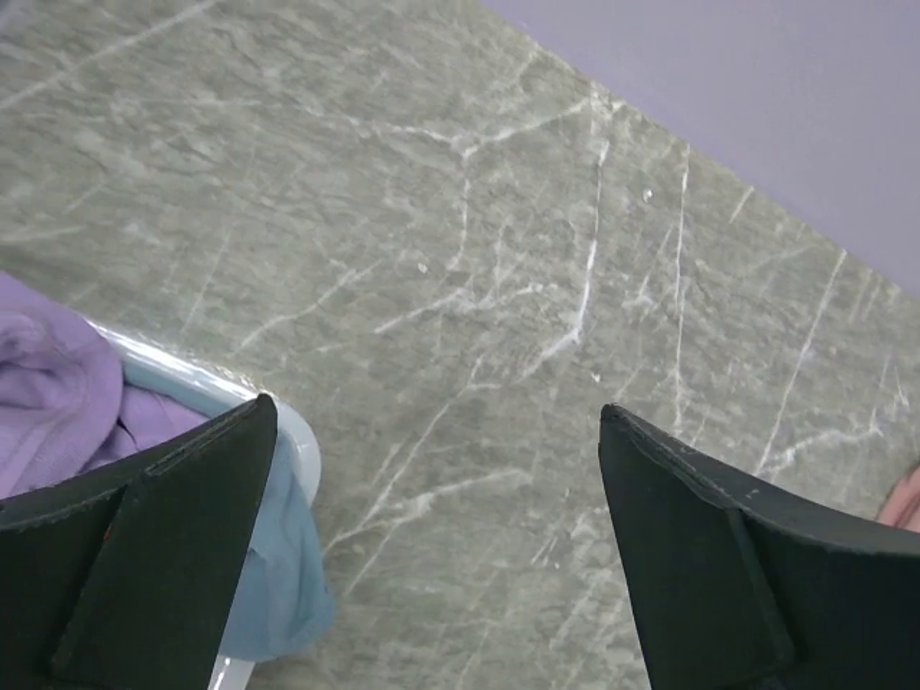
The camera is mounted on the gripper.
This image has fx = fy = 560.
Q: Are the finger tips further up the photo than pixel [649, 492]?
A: Yes.
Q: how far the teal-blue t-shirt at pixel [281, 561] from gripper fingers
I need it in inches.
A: Something like 5.8 inches.
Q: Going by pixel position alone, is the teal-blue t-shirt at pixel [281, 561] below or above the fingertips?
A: The teal-blue t-shirt at pixel [281, 561] appears below the fingertips in the photo.
